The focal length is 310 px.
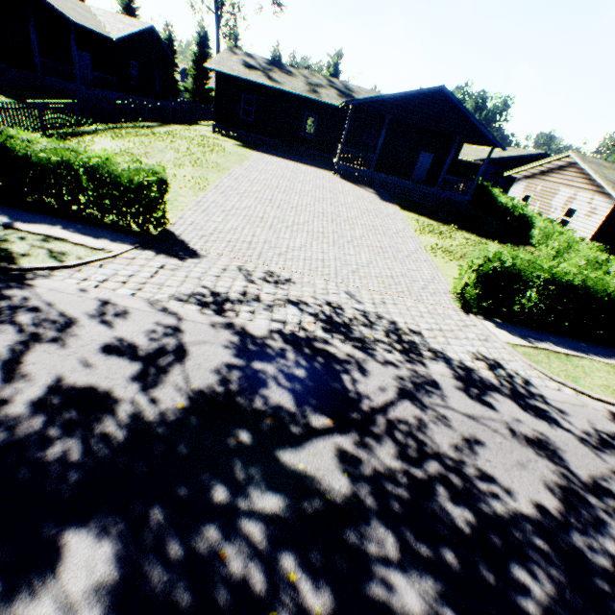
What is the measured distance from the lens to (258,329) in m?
6.40

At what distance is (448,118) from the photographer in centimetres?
2008

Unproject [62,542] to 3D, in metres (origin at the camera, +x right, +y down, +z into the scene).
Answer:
(-2.28, 2.19, 2.87)

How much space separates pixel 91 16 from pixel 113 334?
32.3 m

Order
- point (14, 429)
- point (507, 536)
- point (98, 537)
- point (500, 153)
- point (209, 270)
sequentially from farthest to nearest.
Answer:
point (500, 153)
point (209, 270)
point (507, 536)
point (14, 429)
point (98, 537)

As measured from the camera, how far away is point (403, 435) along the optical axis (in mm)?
4930

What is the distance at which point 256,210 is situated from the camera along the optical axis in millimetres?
12719

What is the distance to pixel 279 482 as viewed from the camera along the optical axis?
12.5 feet

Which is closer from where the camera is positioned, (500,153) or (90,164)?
(90,164)

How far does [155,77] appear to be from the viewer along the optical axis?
30.2m

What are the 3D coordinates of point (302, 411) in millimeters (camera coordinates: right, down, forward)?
(-83, 1646, 4855)

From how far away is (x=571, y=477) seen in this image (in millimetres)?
5051

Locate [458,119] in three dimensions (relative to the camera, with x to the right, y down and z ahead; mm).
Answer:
(9890, -12276, 20094)

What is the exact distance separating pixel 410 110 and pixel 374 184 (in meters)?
4.93

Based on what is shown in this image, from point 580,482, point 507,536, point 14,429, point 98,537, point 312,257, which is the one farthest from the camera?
point 312,257

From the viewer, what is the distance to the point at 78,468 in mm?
3412

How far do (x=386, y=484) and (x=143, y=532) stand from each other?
292 centimetres

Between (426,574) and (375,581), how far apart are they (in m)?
0.62

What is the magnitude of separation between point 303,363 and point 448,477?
2890 mm

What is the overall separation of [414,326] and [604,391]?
478 cm

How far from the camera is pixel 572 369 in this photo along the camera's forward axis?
8.13m

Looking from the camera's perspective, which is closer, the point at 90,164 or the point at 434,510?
the point at 434,510

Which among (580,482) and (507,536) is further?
(580,482)
